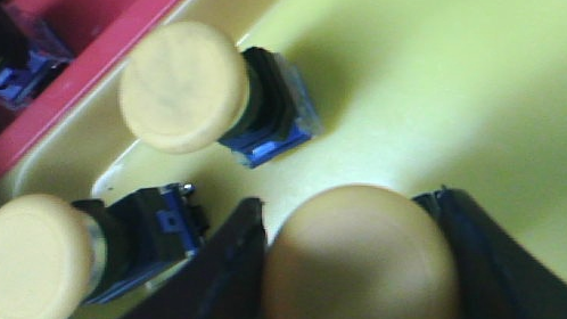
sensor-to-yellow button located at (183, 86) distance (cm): 15.7
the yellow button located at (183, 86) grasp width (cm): 3.8
